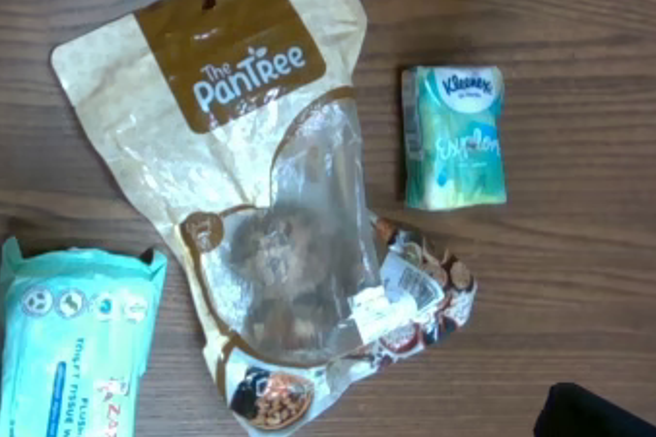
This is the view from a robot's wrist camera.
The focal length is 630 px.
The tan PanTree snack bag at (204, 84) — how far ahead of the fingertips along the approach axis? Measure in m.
~0.206 m
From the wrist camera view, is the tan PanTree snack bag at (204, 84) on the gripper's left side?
yes
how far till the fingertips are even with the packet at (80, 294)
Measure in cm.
~17.0 cm
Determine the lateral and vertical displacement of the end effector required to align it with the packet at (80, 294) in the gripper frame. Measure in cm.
left 7.2 cm / down 10.2 cm
